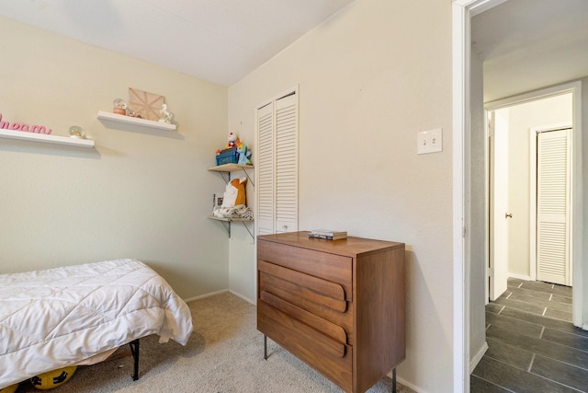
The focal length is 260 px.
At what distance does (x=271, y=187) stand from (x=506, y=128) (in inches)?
130

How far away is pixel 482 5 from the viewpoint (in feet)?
4.18

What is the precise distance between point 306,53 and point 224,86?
4.61 feet

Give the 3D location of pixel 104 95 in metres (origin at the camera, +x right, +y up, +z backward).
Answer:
(-1.76, 0.94, -2.39)

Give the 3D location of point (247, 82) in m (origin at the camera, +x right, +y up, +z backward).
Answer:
(-0.52, 1.27, -2.88)

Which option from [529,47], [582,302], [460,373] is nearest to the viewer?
[460,373]

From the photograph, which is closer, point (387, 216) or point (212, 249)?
point (387, 216)

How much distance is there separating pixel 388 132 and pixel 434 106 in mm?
285

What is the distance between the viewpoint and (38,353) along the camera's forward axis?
50.8 inches

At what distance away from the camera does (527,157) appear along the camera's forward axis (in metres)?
3.58

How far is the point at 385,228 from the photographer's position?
1619 millimetres

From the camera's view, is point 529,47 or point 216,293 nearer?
point 529,47

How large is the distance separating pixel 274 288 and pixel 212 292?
66.3 inches

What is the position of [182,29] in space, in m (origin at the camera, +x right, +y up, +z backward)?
(-0.90, 1.34, -2.08)

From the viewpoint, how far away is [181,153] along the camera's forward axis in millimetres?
2842

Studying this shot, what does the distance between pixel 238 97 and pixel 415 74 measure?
83.2 inches

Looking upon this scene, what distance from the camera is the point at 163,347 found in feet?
6.40

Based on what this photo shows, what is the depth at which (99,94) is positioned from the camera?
237 cm

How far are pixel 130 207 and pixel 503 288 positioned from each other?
4.23m

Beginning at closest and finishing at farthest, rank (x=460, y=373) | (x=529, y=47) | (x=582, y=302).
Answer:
1. (x=460, y=373)
2. (x=529, y=47)
3. (x=582, y=302)

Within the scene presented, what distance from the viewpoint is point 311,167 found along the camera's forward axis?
83.5 inches

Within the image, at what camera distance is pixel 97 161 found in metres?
2.35
